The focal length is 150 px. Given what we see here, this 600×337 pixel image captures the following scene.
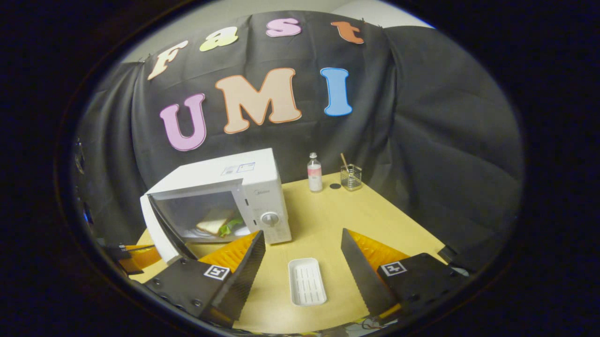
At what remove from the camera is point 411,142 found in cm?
66.7

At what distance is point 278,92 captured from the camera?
1.901ft

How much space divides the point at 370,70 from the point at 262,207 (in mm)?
922

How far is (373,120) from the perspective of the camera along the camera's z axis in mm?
737

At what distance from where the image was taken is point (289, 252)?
1.237 ft

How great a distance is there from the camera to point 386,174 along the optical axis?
883 mm

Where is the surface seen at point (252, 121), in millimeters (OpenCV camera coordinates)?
(-213, -260, 613)

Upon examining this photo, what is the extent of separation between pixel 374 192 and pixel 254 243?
2.078 feet

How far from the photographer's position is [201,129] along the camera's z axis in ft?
1.856

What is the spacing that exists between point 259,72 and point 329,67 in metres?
0.341

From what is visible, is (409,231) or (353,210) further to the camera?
(353,210)

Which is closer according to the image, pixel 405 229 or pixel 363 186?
pixel 405 229

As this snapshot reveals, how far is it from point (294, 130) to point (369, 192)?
1.575ft

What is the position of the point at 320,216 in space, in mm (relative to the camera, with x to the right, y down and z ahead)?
(77, 187, 524)

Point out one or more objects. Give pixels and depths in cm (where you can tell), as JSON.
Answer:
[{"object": "microwave", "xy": [248, 178], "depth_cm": 32.5}, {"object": "empty white tray", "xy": [307, 281], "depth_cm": 26.9}, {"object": "small bottle", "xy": [314, 173], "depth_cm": 65.0}, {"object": "stick", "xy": [343, 161]}]

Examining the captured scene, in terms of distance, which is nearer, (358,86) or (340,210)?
(340,210)

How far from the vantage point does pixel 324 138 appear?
0.738m

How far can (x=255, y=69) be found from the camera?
1.643ft
